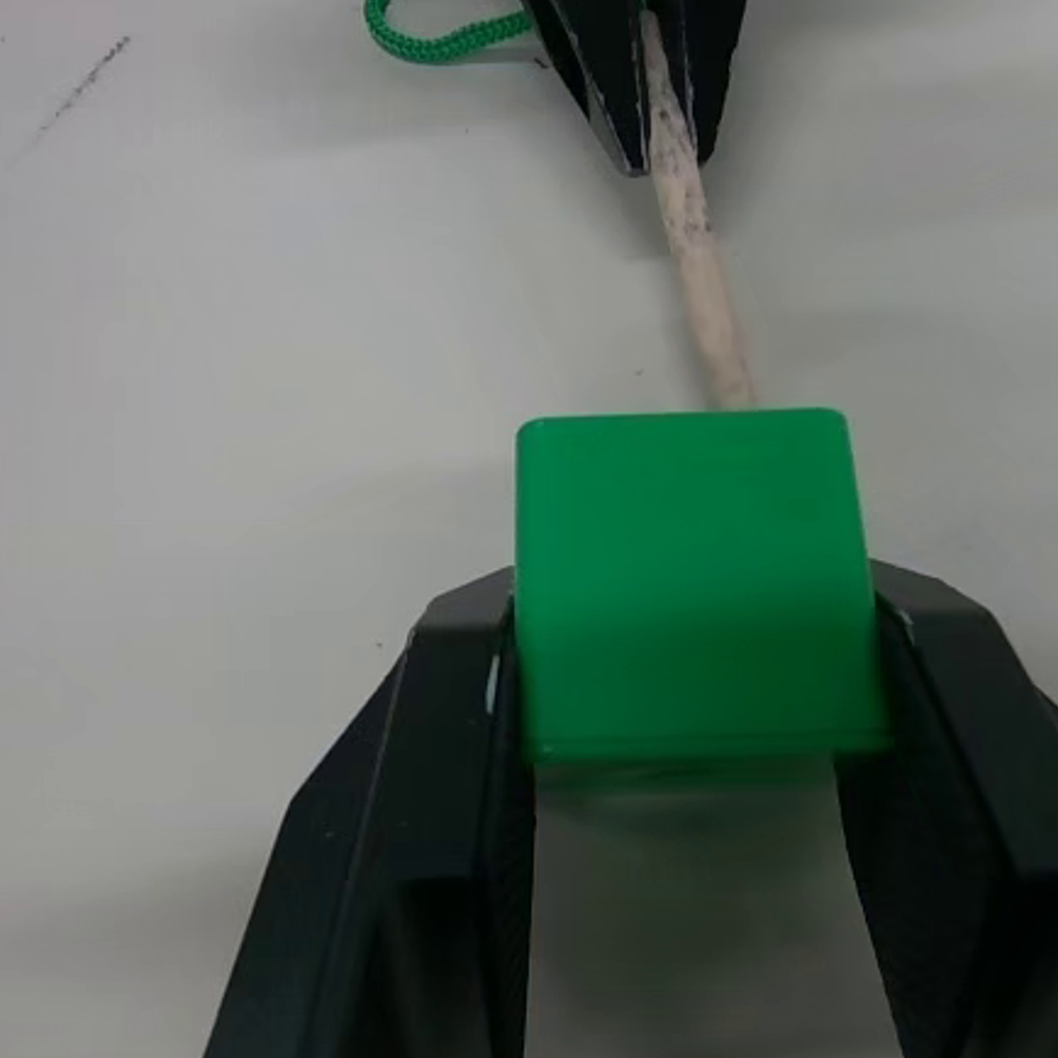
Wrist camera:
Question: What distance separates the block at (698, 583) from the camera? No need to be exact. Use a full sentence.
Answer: The block at (698, 583) appears at a camera distance of 7 centimeters.

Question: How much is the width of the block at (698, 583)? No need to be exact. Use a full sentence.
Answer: Side to side, the width of the block at (698, 583) is about 3 centimeters.

